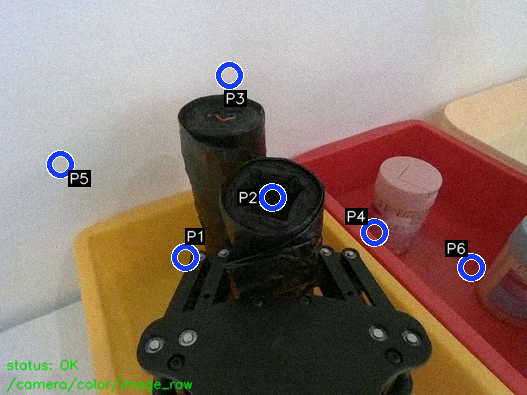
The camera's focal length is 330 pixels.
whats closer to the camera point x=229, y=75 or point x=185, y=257 Point x=229, y=75
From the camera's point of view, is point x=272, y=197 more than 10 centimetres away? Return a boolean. True
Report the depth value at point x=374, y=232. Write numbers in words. Thirty centimetres
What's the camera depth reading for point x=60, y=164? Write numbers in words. Twenty-one centimetres
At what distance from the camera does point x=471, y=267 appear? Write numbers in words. Thirty centimetres
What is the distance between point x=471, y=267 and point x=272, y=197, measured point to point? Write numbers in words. Twenty-five centimetres
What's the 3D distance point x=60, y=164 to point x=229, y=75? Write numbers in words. Thirteen centimetres
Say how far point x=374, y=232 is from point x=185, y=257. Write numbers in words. Seventeen centimetres
